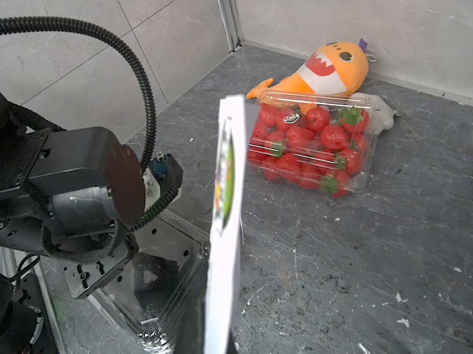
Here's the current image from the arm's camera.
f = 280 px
In the photo, does the strawberry box at pixel (x=314, y=133) appear to the left of the hand? -> no
Distance of the strawberry box at pixel (x=314, y=133) from the lens? [mm] Roughly is fine. Digits only. -> 458
